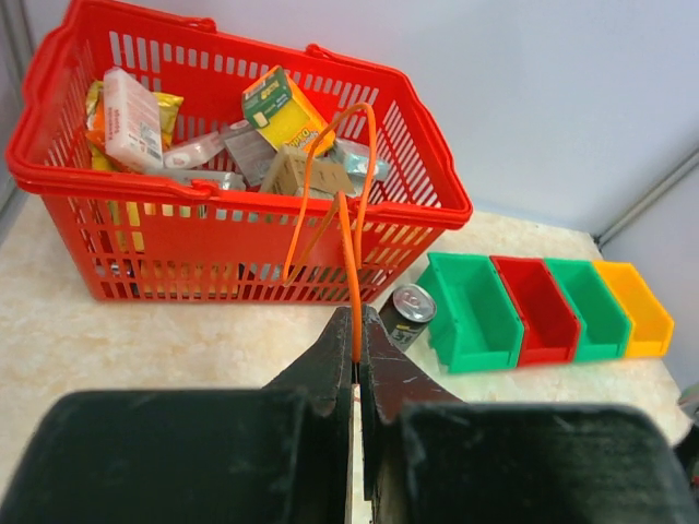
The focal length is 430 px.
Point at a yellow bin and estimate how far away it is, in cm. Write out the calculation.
Pixel: (651, 322)
Opposite edges: (623, 263), (655, 356)
Size in the image = √((655 − 623)² + (356 − 263)²) = 98 px
Physical size ≈ 18.4 cm
Distance = focal length × physical size ÷ size in the image = 430 × 18.4 ÷ 98 = 80.7 cm
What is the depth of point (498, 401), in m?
0.033
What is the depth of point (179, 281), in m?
0.512
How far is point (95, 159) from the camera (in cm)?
51.2
